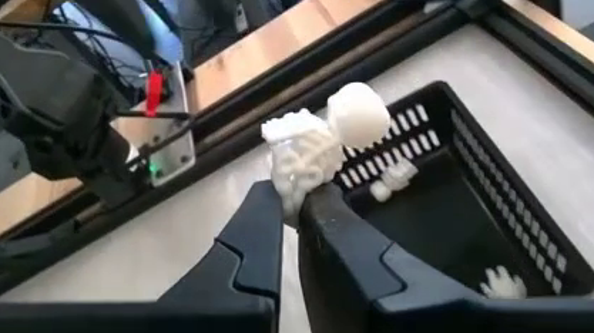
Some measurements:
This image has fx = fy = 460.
the spot at pixel x=231, y=205 compared to the small white skeleton-like plastic trinket at x=319, y=141, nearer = The small white skeleton-like plastic trinket at x=319, y=141
distance from the black slatted plastic basket at x=487, y=212 to the spot at pixel x=485, y=265 = 3.5cm
the black slatted plastic basket at x=487, y=212 depth value = 30.0cm
